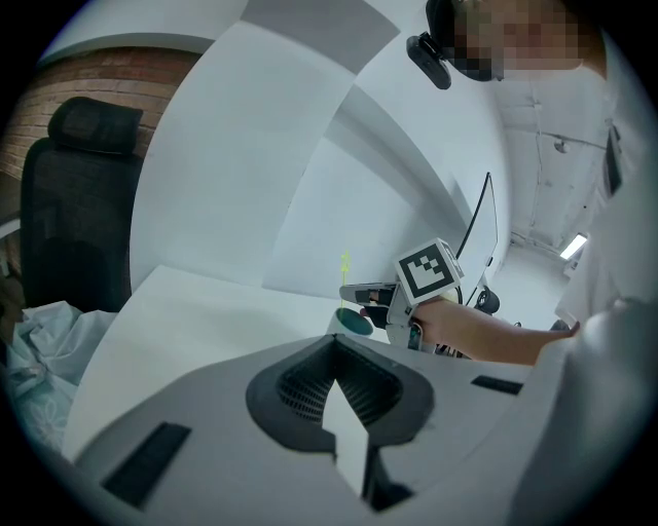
For the log: distance between the small pale cup at column 354, row 321 and the spot at column 369, row 148, in inches? 27.2
Estimate how far from the lens the small pale cup at column 354, row 321 is. I need it in inches. 12.2
From where the camera stands, is the spot at column 375, row 125 or the spot at column 351, row 294 closer? spot at column 351, row 294
is the spot at column 240, row 346 behind the spot at column 207, row 362 depth-wise yes
At what distance from the camera does the spot at column 213, row 200 appear, in inches? 12.1
